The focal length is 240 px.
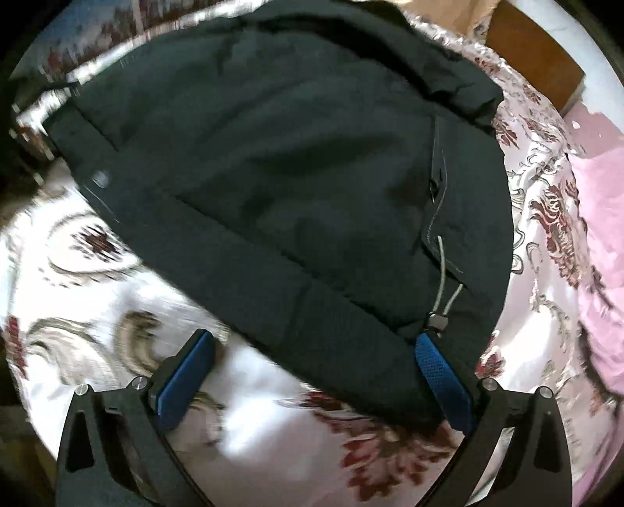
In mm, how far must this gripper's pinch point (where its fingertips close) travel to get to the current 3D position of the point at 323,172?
95

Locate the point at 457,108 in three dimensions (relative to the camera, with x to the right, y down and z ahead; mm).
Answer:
(201, -218, 237)

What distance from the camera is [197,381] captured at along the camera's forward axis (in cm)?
8.5

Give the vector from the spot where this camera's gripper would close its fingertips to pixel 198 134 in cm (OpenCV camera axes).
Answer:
(-8.0, -12.6, 0.4)

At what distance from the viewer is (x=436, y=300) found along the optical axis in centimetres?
12.5

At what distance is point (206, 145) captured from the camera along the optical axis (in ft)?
0.435

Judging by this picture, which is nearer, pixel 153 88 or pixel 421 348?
pixel 421 348

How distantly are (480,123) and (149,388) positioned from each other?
1.412 ft

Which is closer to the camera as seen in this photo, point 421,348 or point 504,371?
point 421,348

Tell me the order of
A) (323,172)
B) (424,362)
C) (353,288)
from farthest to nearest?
1. (323,172)
2. (353,288)
3. (424,362)

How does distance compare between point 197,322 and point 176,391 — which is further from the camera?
point 197,322

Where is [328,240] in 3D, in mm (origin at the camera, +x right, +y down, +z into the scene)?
(8, -13, 126)

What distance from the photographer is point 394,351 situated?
107mm

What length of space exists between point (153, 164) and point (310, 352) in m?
0.150

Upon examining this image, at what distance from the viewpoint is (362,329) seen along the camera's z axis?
4.30 inches

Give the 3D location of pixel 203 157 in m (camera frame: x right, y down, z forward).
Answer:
(-0.069, -0.067, 0.129)

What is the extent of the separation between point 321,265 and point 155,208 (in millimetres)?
101

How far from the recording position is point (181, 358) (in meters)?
0.080

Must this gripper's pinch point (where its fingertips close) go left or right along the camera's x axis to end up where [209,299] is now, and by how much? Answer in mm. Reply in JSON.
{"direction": "left", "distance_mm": 50}

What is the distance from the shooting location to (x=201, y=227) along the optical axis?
0.377ft

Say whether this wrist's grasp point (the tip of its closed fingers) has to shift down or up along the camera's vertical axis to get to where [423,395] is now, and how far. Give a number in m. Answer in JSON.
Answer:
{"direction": "down", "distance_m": 0.028}

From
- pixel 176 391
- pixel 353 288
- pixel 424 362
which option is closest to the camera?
pixel 176 391

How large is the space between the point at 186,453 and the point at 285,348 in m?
0.075

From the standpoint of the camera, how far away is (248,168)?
131 mm

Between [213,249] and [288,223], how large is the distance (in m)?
0.041

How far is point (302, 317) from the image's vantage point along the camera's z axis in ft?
0.348

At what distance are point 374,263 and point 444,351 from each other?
5.9 cm
